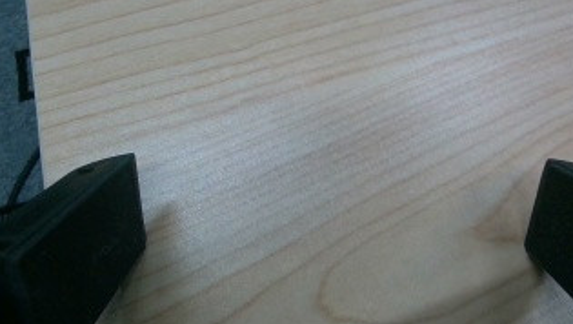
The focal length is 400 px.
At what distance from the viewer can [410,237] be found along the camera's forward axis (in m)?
0.095

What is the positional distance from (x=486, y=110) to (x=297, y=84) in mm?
54

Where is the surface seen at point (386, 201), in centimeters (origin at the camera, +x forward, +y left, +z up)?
(9.9, -2.5, -1.0)

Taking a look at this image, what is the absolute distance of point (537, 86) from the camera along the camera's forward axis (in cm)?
11.2

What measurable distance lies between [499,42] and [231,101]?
3.31 inches

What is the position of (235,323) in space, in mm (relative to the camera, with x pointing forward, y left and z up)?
(88, 11, -36)

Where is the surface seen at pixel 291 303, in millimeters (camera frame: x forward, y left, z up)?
(90, -1, -32)

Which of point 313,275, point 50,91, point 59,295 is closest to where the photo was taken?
point 59,295

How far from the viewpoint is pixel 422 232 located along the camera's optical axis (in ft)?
0.314

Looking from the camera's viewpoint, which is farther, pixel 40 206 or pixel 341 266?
pixel 341 266

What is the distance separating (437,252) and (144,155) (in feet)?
0.257

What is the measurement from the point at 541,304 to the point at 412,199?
3.7 centimetres

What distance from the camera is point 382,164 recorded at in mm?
103

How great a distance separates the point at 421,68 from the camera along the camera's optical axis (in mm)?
116

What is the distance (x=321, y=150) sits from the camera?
0.346 ft

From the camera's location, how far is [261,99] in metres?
0.112

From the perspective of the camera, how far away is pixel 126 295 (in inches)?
3.59

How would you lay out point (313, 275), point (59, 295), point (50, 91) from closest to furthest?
point (59, 295) → point (313, 275) → point (50, 91)

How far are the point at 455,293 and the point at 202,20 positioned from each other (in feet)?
0.346

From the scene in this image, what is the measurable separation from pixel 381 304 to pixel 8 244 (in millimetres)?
72

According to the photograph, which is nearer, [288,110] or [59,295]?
[59,295]

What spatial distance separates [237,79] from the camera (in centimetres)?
11.6

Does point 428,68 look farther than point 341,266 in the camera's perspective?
Yes
